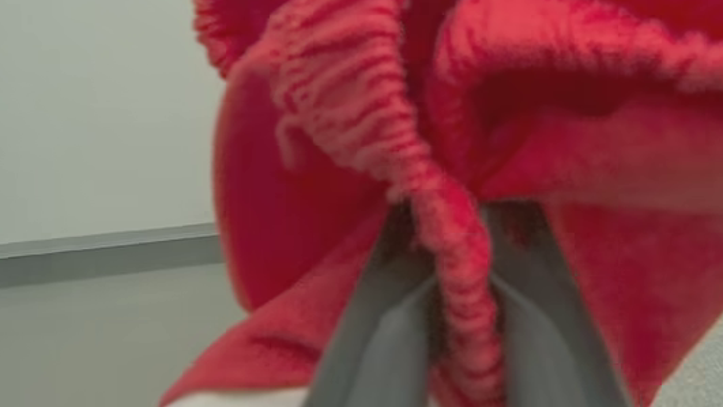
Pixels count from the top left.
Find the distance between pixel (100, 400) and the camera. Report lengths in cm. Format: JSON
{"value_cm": 75.3}
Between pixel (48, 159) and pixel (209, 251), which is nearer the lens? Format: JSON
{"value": "pixel (48, 159)"}
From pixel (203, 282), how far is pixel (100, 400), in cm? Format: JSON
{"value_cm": 20.0}
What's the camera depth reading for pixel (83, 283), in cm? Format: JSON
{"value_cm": 90.4}
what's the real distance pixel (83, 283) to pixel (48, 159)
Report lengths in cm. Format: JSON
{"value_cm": 17.5}
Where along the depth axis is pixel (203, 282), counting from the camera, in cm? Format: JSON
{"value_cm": 91.3}
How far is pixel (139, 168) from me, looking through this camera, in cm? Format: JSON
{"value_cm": 84.3}
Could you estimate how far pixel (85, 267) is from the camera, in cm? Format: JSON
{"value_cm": 93.0}
